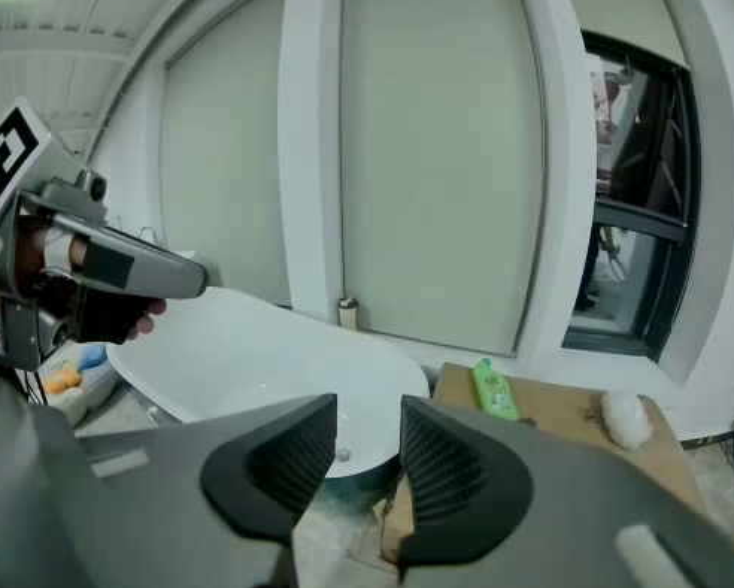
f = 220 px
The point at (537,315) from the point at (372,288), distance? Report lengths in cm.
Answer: 68.1
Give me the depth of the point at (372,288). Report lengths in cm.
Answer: 102.4
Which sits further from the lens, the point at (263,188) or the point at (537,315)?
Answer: point at (263,188)
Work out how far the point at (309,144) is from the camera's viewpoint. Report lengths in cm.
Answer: 76.0
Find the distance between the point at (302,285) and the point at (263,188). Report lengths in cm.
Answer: 57.2
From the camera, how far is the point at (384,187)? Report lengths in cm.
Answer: 85.6
